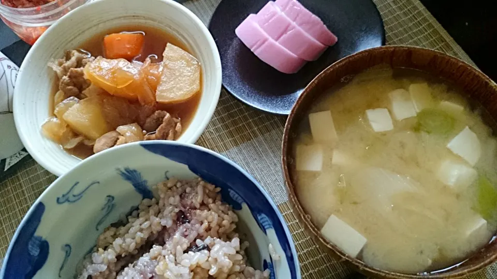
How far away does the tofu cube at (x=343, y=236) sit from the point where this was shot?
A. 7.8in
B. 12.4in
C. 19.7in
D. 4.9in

B. 12.4in

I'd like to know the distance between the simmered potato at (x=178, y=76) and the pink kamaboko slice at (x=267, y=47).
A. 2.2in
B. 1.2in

A. 2.2in

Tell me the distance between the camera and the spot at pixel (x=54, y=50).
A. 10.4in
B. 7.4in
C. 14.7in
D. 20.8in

C. 14.7in

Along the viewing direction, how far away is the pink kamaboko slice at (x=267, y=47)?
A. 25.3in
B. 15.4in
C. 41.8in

B. 15.4in

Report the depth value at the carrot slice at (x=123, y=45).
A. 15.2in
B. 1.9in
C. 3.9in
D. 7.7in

A. 15.2in

